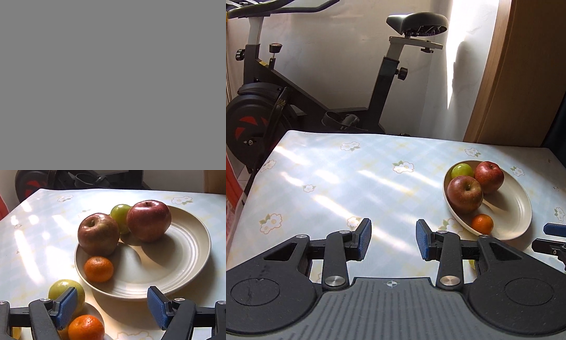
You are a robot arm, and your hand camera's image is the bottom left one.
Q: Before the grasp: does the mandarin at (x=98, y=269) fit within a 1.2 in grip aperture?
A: nope
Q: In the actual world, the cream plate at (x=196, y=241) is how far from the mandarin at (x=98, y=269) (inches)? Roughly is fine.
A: 6
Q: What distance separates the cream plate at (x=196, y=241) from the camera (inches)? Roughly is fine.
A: 11
